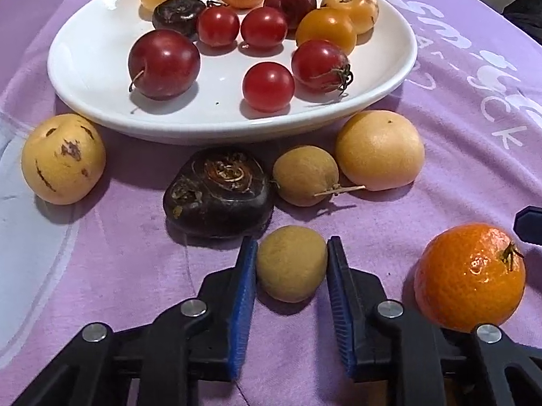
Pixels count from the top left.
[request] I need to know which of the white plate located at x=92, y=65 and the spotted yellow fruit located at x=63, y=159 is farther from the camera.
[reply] the white plate
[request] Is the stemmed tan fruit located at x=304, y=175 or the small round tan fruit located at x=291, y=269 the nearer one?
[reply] the small round tan fruit
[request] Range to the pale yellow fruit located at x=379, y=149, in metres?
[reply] approx. 0.145 metres
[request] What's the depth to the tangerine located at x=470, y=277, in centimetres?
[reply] approx. 9.6 centimetres
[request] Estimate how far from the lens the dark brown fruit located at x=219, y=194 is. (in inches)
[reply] approx. 5.0 inches
